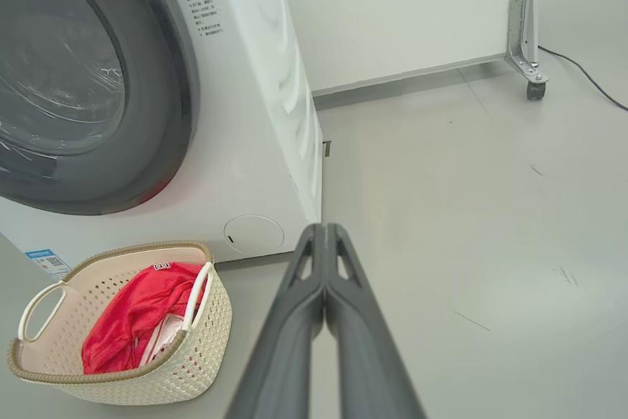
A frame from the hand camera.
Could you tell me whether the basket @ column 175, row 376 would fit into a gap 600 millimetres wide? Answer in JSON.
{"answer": true}
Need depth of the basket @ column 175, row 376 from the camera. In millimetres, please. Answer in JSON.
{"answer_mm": 433}
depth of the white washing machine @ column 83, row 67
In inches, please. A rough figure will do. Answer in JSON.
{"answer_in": 19}
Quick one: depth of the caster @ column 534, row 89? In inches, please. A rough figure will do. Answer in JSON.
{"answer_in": 34}
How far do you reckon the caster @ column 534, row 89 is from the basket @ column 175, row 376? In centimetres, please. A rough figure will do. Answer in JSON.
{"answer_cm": 97}
